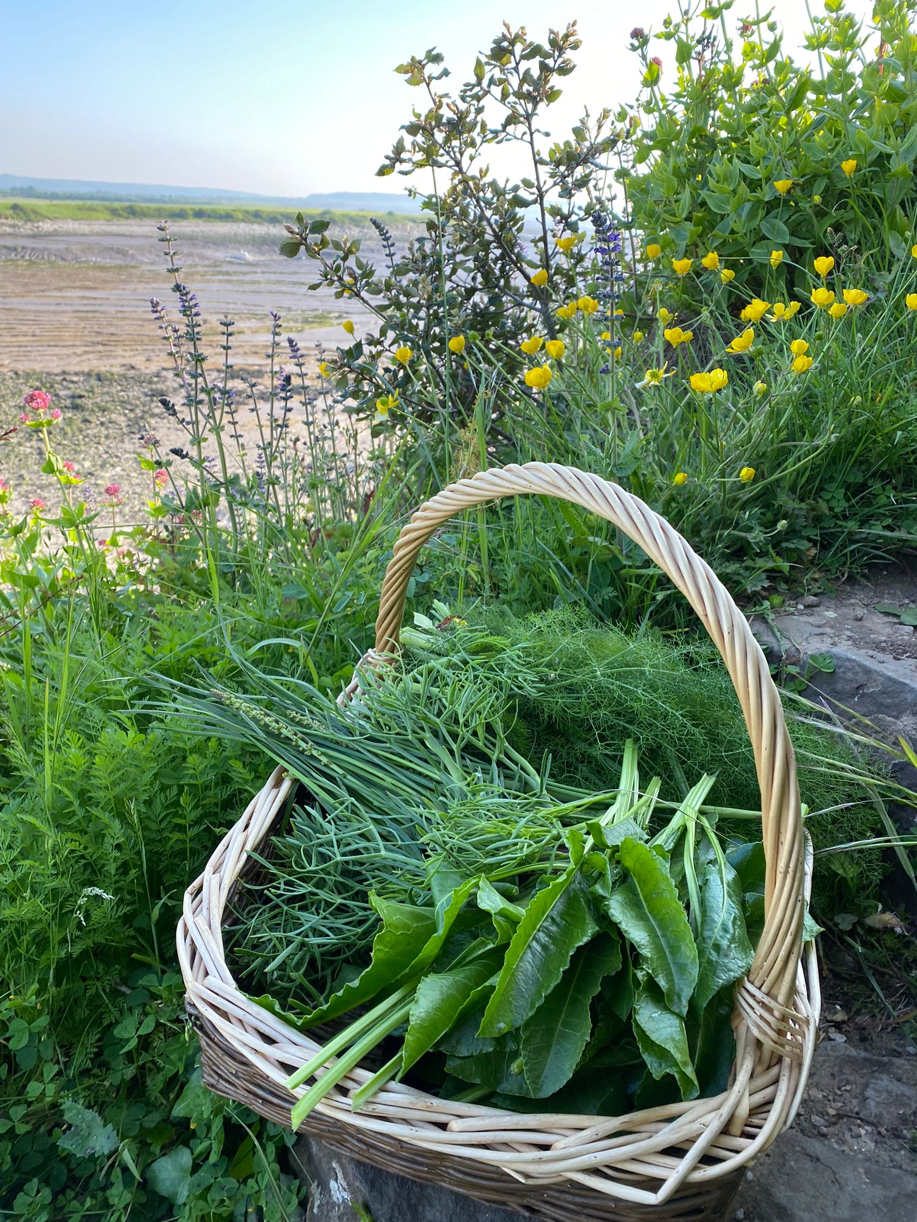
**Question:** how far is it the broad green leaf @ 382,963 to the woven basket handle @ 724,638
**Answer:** 25 cm

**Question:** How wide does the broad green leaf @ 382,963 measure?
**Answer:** 5 cm

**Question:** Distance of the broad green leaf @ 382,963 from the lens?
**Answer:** 56 cm

